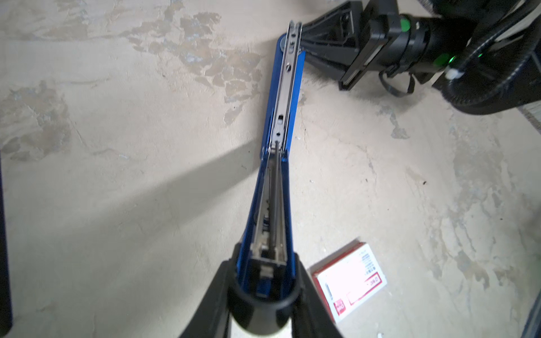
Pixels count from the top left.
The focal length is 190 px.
Relative to the camera, the metal rail at column 285, row 96 sits at a depth of 176 millimetres.
From the camera's viewpoint, the farther of point column 337, row 51 and point column 279, row 282 is point column 337, row 51.
Of point column 100, row 129 and point column 137, row 253, the one nearer the lens is point column 137, row 253.
Measured point to point, the metal rail at column 285, row 96 and point column 345, row 240 are 157 millimetres apart.
As the crow flies, point column 137, row 253 to point column 279, row 282 is 144 millimetres.
Seen from the camera, point column 392, row 291 lies at a depth of 200 millimetres.
From the viewpoint of this photo, point column 345, row 240 is 207 millimetres away.
Seen from the camera, point column 227, row 134 lies at a depth of 217 millimetres.
